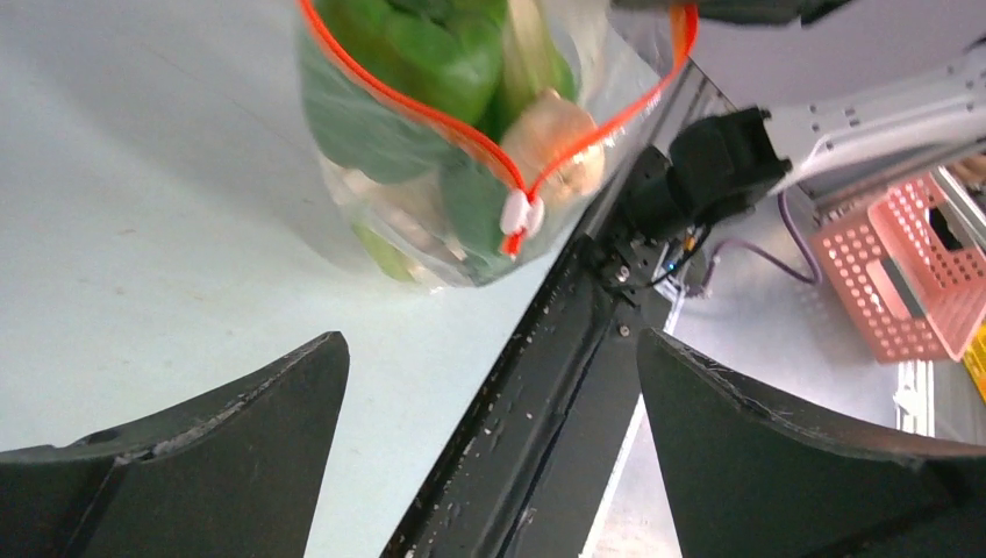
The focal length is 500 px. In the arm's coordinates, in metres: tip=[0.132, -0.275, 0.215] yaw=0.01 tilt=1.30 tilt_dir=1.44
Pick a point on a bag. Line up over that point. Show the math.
Bag: pixel (477, 99)
Going straight down, the gripper lands at: (340, 421)
Gap right in the picture ~ -0.003 m
Gap up in the picture ~ 0.095 m
Picture right, in the arm's axes = (cos(yaw), sin(yaw)) = (cos(0.01), sin(0.01)) = (1.000, 0.010)
Picture up, in the arm's axes = (-sin(yaw), cos(yaw)) = (-0.010, 1.000)
Move = gap right * picture right + gap up * picture up = -0.003 * (1.000, 0.010) + 0.095 * (-0.010, 1.000) = (-0.004, 0.095) m
Goal = tip + move = (0.132, -0.275) + (-0.004, 0.095) = (0.128, -0.180) m
Length of the move = sqrt((-0.004)**2 + 0.095**2) = 0.095 m
Lined up already (within 0.02 m)? 0.095 >= 0.02, so no
